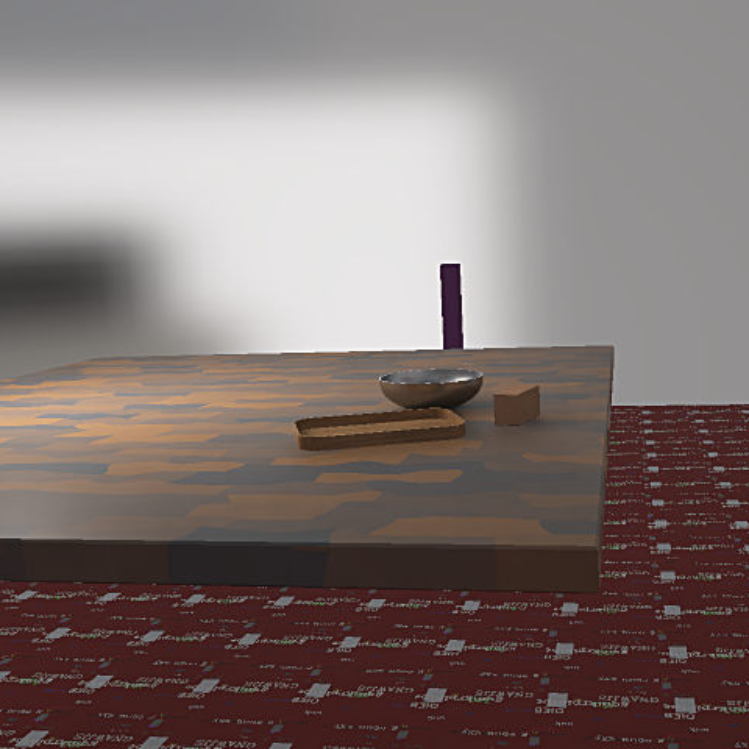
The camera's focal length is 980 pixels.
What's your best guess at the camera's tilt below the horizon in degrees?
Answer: 7°
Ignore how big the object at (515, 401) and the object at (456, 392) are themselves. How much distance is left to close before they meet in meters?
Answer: 0.057 m
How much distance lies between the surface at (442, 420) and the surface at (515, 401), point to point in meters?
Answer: 0.086 m
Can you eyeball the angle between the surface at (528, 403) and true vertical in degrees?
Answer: 0°
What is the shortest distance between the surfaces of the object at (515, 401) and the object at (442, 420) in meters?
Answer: 0.038 m
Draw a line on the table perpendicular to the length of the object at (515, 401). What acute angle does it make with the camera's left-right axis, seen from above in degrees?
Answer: 29°
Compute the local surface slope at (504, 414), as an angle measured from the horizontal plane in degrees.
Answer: 90°
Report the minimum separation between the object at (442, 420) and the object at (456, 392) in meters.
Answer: 0.031 m
